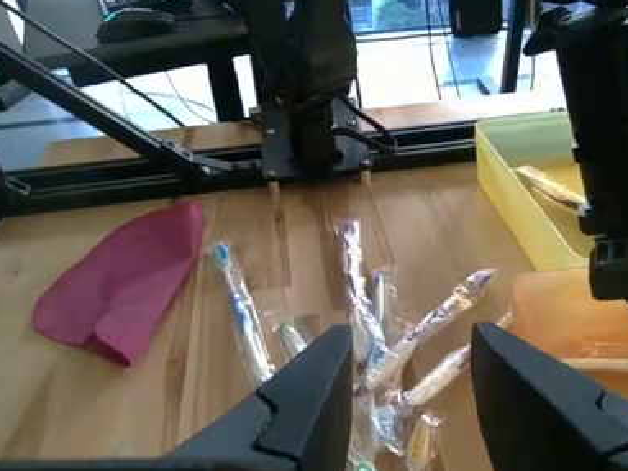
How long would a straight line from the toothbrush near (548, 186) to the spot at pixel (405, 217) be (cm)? 16.0 cm
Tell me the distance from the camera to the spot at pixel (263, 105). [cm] 72.9 cm
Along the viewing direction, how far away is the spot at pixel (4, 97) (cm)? 303.8 cm
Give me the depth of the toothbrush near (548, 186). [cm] 55.2 cm
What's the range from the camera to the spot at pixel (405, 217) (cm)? 55.6 cm
